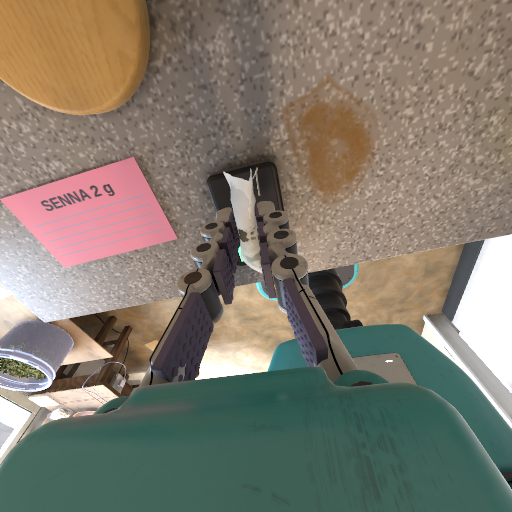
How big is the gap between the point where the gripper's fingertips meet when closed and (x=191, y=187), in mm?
77

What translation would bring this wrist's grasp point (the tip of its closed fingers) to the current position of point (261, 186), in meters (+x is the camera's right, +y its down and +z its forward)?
(0.010, -0.038, 0.026)

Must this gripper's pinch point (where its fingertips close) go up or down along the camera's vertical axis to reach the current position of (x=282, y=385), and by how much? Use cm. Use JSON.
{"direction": "down", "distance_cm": 4.2}

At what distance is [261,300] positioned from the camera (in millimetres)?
1449

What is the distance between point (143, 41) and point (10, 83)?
0.082 meters

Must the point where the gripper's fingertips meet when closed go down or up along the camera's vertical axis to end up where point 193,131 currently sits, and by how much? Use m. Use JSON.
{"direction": "up", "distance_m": 0.076}

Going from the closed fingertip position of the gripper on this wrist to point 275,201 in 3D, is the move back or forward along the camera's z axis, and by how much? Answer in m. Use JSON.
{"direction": "forward", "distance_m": 0.033}

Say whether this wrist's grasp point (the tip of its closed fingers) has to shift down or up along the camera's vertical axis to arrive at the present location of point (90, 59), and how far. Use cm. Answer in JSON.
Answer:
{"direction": "up", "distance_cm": 9.2}

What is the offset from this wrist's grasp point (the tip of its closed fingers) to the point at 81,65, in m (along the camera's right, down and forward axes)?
(-0.092, -0.090, -0.022)

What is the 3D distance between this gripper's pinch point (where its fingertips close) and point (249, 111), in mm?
88

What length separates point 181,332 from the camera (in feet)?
0.251

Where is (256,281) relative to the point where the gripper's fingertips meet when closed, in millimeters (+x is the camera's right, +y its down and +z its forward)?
(6, 45, 104)

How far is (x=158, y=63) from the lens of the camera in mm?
146

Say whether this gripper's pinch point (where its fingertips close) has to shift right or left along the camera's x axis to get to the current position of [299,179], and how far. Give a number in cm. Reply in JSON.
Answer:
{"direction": "right", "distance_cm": 4.2}

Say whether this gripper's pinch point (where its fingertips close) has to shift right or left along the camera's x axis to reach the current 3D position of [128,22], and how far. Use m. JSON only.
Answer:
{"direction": "left", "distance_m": 0.060}

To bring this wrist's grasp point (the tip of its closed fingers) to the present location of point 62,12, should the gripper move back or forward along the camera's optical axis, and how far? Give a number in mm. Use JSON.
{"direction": "back", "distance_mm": 34}

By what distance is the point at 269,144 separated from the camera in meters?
0.174

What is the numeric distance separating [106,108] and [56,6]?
4.4cm

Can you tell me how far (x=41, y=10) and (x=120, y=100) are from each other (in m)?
0.045

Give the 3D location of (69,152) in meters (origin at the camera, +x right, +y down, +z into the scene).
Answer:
(-0.144, -0.080, 0.175)
